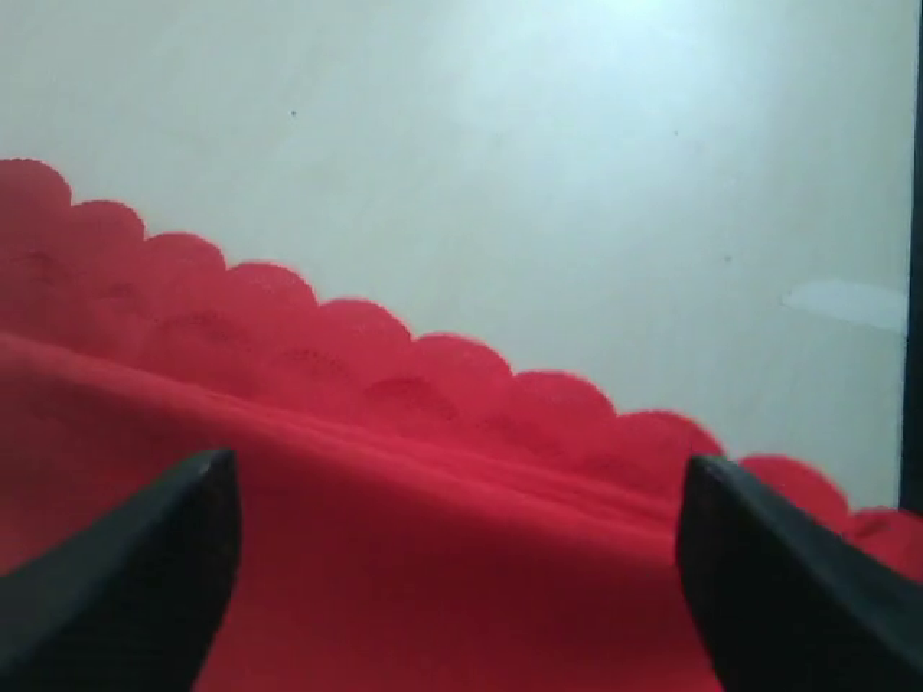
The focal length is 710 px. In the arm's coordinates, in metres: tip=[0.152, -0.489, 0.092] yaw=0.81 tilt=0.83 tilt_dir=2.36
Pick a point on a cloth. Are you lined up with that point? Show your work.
Cloth: at (433, 578)
Where the gripper would land if it went straight down: (455, 579)
Offset right in the picture ≈ -0.006 m
Offset up in the picture ≈ -0.001 m
Picture right, in the arm's axes = (cos(yaw), sin(yaw)) = (cos(0.81), sin(0.81)) = (0.689, 0.724)
Picture up, in the arm's axes = (-sin(yaw), cos(yaw)) = (-0.724, 0.689)
Move = offset right × picture right + offset up × picture up = -0.006 × (0.689, 0.724) + (-0.001) × (-0.724, 0.689) = (-0.003, -0.005) m
Goal = tip + move = (0.152, -0.489) + (-0.003, -0.005) = (0.149, -0.494) m
Length of the move = √((-0.003)² + (-0.005)²) = 0.006 m
Lined up (within 0.02 m)? 0.006 < 0.02, so yes
